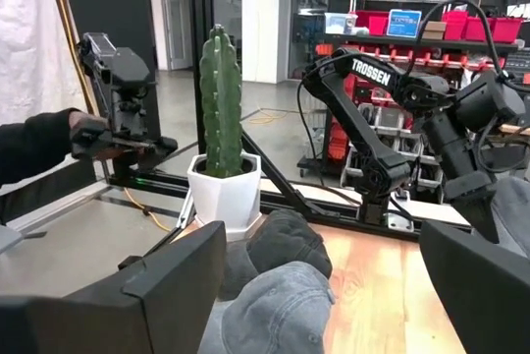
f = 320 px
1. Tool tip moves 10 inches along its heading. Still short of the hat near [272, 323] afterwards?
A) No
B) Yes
A) No
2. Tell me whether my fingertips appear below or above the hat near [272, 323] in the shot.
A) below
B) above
B) above
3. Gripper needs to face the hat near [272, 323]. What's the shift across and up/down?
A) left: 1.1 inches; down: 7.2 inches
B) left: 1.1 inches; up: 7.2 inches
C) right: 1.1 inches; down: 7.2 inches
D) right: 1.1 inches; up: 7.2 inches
A) left: 1.1 inches; down: 7.2 inches
